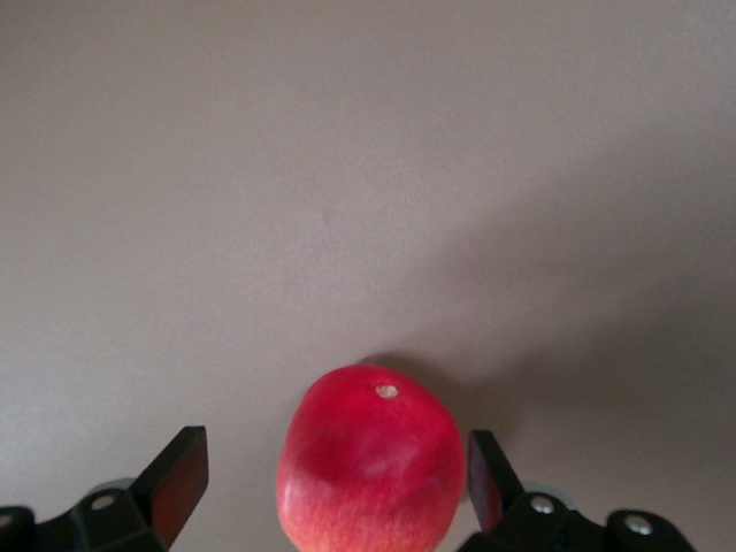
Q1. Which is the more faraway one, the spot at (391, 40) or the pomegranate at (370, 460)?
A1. Of the spot at (391, 40) and the pomegranate at (370, 460), the more distant from the viewpoint is the spot at (391, 40).

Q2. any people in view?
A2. no, nobody in view

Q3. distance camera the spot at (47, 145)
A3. The z-distance from the camera to the spot at (47, 145) is 24.5 centimetres.

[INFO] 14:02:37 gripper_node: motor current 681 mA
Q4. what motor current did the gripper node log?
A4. 681 mA

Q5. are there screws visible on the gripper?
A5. yes, on both sides

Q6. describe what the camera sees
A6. A shiny red fruit-like object sits between two black gripper fingers against a plain beige-grey surface, with a soft shadow to the right.

